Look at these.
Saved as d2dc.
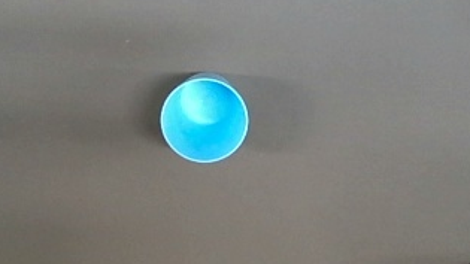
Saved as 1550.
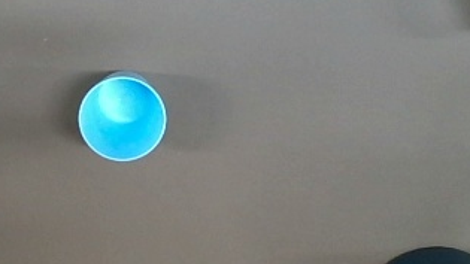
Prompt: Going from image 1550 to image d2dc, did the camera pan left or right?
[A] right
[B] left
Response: B

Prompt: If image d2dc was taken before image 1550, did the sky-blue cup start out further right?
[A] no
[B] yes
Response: B

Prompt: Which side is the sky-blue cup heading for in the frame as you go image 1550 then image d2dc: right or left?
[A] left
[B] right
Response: B

